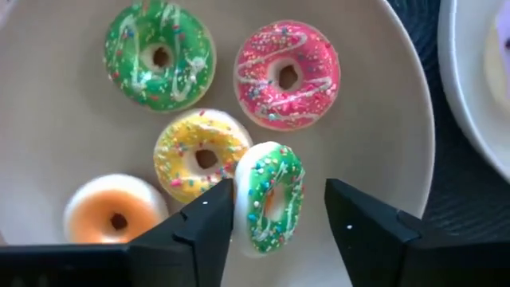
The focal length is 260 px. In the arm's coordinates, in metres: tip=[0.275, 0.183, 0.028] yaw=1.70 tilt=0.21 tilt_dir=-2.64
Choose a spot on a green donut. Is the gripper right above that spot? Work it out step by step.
Green donut: at (159, 54)
Where the gripper would land: (284, 189)
Error right in the picture ≈ -0.057 m
Error up in the picture ≈ 0.058 m
Picture right, in the arm's axes = (cos(yaw), sin(yaw)) = (cos(1.70), sin(1.70)) = (-0.129, 0.992)
Picture up, in the arm's axes = (-sin(yaw), cos(yaw)) = (-0.992, -0.129)
Move = error right × picture right + error up × picture up = -0.057 × (-0.129, 0.992) + 0.058 × (-0.992, -0.129) = (-0.050, -0.064) m
Target = tip + move = (0.275, 0.183) + (-0.050, -0.064) = (0.225, 0.119) m
Length of the move = √((-0.050)² + (-0.064)²) = 0.081 m
Lined up (within 0.02 m)? 0.081 ≥ 0.02, so no
